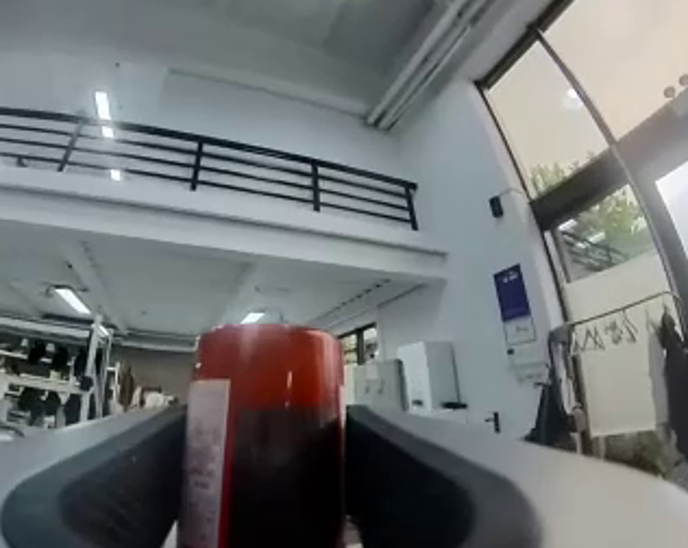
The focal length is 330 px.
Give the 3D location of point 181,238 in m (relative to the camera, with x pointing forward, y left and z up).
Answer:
(2.401, 1.292, 0.279)

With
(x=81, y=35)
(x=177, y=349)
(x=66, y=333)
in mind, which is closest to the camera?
(x=66, y=333)

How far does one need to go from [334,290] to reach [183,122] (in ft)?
9.50

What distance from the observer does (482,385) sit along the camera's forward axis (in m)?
3.04

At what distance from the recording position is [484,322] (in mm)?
3138

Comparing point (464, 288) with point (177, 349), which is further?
point (177, 349)

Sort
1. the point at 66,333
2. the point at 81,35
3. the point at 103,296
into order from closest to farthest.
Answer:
the point at 66,333
the point at 81,35
the point at 103,296

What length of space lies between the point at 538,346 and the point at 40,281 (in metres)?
5.86

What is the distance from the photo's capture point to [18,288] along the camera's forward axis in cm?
344.1

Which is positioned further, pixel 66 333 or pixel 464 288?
pixel 464 288

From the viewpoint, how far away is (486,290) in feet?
10.40

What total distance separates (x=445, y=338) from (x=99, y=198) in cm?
357.7

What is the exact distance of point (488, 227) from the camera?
126.23 inches

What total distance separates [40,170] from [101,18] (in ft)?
8.80

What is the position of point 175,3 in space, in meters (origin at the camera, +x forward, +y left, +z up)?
(3.129, 2.073, 3.633)

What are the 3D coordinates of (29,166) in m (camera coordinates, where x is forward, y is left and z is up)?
(2.275, 3.169, 1.082)

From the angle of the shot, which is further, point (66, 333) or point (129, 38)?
point (129, 38)

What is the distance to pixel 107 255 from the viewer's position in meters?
2.94

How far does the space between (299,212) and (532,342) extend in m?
2.29

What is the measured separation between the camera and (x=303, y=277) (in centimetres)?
399.2

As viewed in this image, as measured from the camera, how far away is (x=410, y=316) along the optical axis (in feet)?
13.49

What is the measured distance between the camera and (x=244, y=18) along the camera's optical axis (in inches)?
140.73

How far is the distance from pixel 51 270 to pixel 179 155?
7.742 feet
